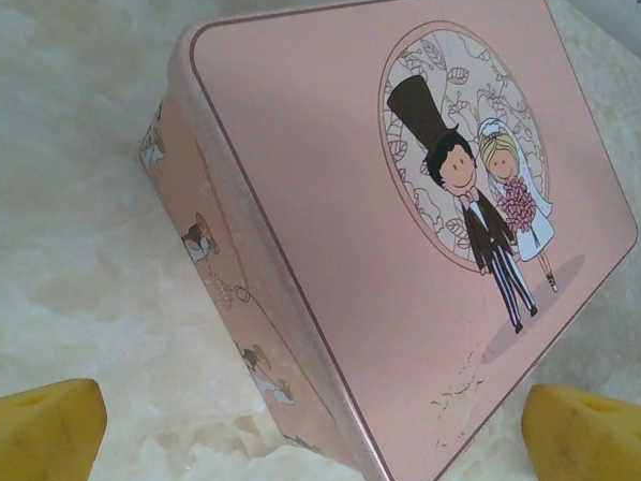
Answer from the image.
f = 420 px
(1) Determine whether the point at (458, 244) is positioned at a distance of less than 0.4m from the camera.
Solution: yes
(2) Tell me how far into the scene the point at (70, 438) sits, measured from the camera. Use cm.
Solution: 8.0cm
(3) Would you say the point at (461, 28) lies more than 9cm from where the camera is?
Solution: yes
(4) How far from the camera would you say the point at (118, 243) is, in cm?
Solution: 18.6cm
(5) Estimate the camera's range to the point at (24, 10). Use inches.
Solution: 7.2in
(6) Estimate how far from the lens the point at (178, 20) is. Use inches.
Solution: 8.7in
